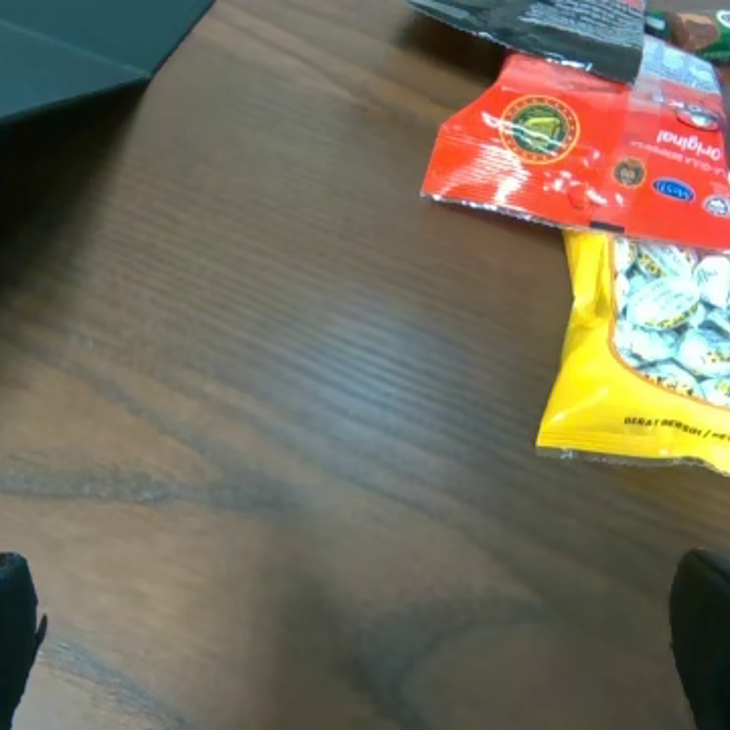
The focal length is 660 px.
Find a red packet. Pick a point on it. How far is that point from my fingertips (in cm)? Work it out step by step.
Where the fingertips would meet: at (341, 603), depth: about 9.5 cm
Red packet: at (576, 151), depth: about 23.8 cm
Ahead = object depth - fingertip depth = 23.8 - 9.5 = 14.3 cm
Right of the fingertips: about 8.5 cm
Down from the fingertips: about -11.1 cm
Straight-line distance = sqrt(ahead^2 + right^2 + down^2) = sqrt(14.3^2 + 8.5^2 + (-11.1)^2) = 20.0 cm
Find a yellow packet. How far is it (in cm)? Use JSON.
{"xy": [702, 382], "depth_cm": 19.8}
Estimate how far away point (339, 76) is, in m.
0.298
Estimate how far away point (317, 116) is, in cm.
28.2
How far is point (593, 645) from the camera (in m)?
0.187
